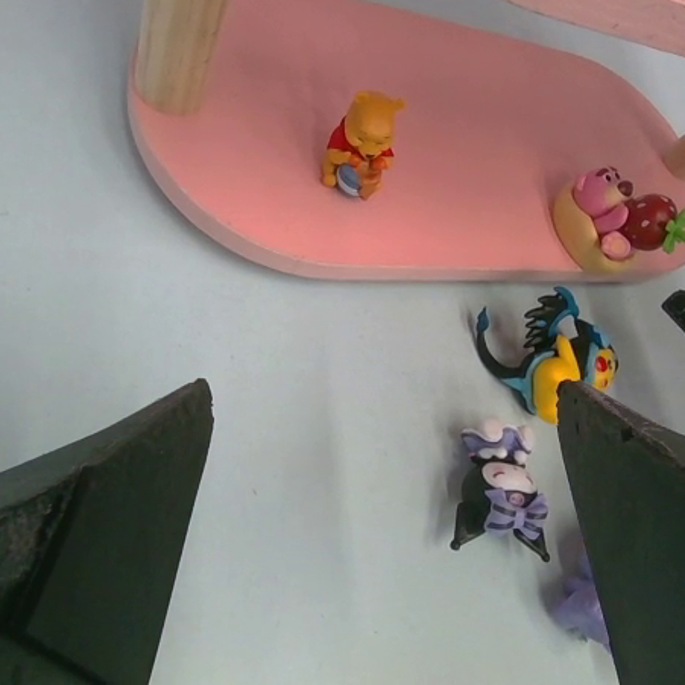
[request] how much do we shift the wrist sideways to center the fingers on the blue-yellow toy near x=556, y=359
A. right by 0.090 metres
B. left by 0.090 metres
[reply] A
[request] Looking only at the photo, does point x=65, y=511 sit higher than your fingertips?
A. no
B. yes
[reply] A
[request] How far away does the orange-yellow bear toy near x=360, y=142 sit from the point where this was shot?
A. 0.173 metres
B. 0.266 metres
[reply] B
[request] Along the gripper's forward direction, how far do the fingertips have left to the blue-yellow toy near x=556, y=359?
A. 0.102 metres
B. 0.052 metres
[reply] A
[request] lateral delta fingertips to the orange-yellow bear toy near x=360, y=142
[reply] Left by 0.010 metres
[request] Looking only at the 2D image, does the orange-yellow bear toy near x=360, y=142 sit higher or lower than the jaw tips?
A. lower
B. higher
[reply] B
